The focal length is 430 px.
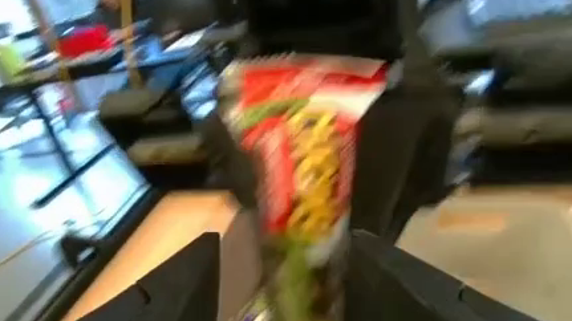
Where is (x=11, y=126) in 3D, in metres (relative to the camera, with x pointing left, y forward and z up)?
(2.462, 3.601, 0.309)

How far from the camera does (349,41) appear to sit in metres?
0.16

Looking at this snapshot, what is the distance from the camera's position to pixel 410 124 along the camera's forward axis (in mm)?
138

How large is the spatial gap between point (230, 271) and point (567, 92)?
29.7cm

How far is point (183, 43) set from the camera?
6.863 ft

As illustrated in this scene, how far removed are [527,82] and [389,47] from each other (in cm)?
5.3

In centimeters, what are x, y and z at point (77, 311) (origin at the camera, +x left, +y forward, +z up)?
(24.0, 46.2, -17.4)

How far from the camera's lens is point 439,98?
144 mm

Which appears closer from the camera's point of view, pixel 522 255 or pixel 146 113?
pixel 146 113

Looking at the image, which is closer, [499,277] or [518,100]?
[518,100]

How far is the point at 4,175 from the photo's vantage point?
3.21 meters

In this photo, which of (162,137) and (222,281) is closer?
(162,137)

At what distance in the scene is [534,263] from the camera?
376 millimetres

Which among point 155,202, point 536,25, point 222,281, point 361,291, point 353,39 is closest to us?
point 361,291

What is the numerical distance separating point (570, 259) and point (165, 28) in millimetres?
2103

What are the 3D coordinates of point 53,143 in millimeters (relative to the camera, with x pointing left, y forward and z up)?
(1543, 2699, 113)

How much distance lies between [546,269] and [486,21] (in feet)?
1.81

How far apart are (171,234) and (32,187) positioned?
9.369 feet

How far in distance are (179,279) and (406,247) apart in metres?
0.36

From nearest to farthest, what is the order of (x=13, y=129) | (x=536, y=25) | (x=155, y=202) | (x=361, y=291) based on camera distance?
(x=361, y=291)
(x=155, y=202)
(x=536, y=25)
(x=13, y=129)

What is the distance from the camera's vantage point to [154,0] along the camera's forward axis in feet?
6.88

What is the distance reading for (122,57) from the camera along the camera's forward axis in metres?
1.98

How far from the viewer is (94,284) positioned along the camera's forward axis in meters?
0.50
